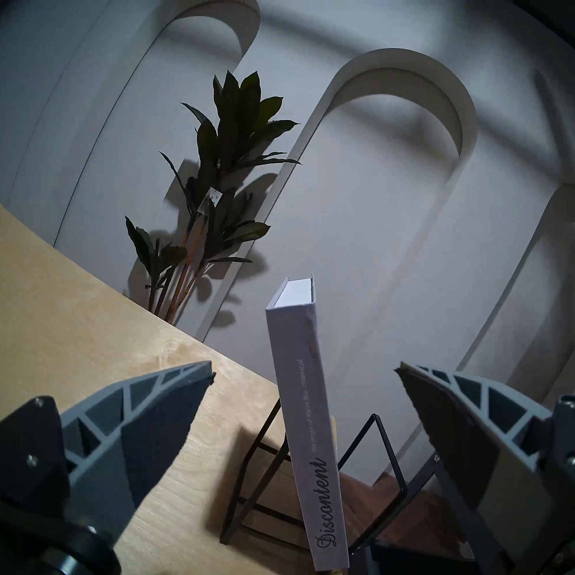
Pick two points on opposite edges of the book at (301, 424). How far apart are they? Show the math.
Actual span ~ 3.1 cm
Opposite edges: (285, 427), (331, 421)
Span in the image = sqrt((331 - 285)**2 + (427 - 421)**2) = 46 px
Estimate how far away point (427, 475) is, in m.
0.392
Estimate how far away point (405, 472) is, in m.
1.677
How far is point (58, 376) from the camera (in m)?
0.287
